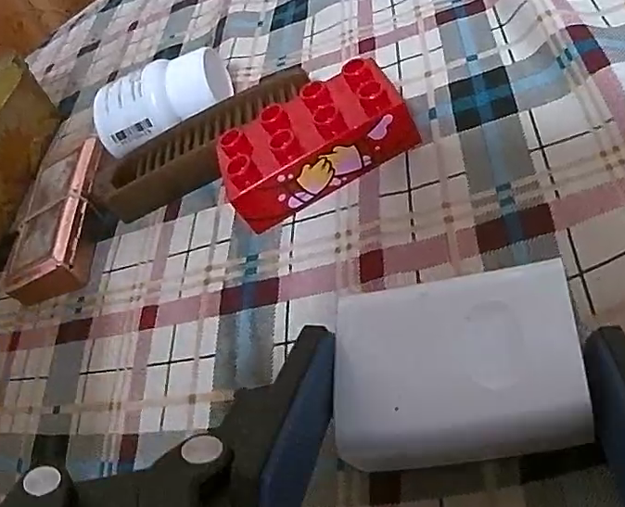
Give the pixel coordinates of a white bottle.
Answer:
[160, 101]

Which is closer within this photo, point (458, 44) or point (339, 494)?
point (339, 494)

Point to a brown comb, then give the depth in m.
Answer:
[202,143], 0.208 m

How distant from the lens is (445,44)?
198mm

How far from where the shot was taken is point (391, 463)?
112 mm

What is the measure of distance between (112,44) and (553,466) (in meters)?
0.35

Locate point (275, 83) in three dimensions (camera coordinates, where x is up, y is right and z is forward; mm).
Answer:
(62, -15, 207)

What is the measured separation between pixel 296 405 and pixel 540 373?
0.04 meters

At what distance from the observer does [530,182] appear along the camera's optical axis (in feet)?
0.48

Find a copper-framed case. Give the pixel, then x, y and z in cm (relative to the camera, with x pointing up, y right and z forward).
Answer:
(58, 226), at (0.8, -10.6, 21.9)

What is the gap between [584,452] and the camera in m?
0.10

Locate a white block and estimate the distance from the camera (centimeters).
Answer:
(459,379), 10.6 centimeters

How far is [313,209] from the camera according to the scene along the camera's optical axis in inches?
7.18

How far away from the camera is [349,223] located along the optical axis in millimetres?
172

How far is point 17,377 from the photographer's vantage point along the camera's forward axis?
20.8 cm

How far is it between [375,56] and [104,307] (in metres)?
0.14

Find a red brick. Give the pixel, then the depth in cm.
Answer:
(318, 143), 17.3 cm

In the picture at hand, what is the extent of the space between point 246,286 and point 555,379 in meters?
0.10

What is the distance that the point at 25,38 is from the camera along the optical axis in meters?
0.72

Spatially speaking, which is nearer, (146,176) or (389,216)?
(389,216)

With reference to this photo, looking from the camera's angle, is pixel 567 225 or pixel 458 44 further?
pixel 458 44

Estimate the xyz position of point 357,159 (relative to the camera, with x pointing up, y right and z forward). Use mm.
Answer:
(29, 14, 177)
